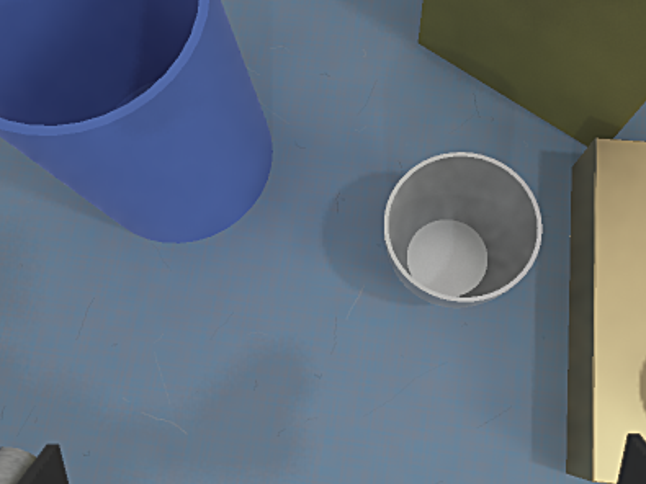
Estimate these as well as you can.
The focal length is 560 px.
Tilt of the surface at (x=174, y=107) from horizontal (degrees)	90
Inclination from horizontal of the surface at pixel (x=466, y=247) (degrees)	0
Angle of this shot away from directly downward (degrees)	18
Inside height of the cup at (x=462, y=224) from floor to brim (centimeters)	4.4
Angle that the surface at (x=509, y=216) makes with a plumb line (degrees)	11
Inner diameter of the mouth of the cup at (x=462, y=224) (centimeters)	5.3
